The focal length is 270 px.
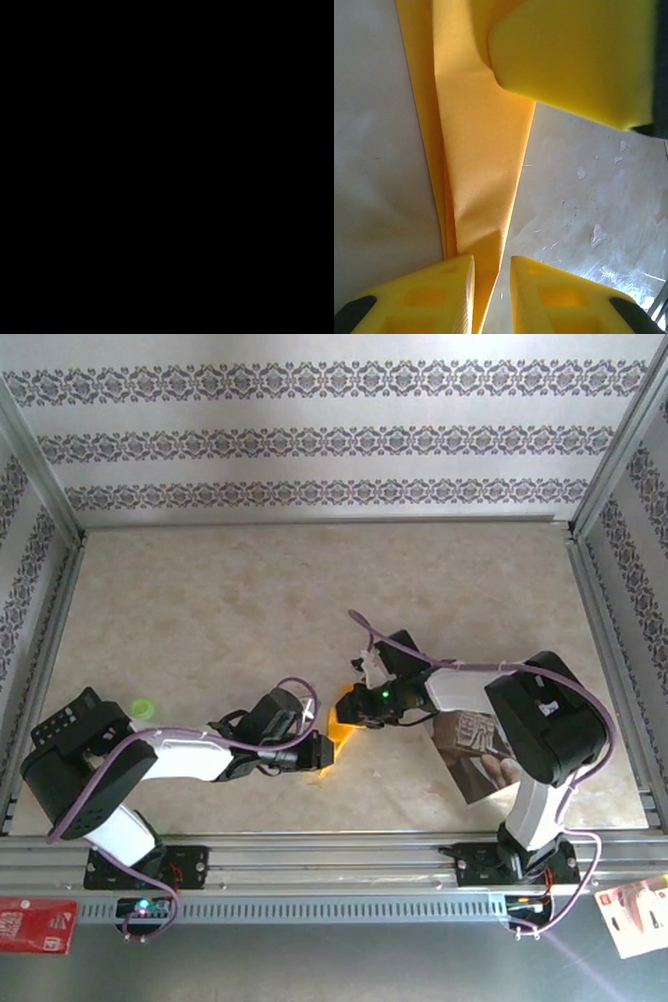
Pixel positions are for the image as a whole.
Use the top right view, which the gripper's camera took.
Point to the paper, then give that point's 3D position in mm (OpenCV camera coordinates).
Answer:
(481, 160), at (-6, -2, 88)

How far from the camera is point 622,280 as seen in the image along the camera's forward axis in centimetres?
18.7

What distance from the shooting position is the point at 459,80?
0.081 meters

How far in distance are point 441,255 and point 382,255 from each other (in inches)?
0.77

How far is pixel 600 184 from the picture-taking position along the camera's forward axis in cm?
15.5

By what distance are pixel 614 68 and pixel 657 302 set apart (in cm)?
26.0

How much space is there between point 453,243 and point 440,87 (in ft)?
0.160

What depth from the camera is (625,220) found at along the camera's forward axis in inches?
7.17

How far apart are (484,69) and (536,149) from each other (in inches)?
1.77

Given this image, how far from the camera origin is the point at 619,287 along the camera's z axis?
0.184 metres

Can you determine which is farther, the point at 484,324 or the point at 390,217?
the point at 484,324

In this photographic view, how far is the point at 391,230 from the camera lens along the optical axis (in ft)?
0.251

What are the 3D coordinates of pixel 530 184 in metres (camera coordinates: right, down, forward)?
(0.012, 0.007, 0.115)

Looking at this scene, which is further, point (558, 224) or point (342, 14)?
point (558, 224)

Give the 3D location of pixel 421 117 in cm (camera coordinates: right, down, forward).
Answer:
(-2.3, -1.4, 7.9)

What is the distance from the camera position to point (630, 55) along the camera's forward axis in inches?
1.94

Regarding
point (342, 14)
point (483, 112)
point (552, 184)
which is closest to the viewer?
point (342, 14)

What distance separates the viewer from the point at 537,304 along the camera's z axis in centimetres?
6.1
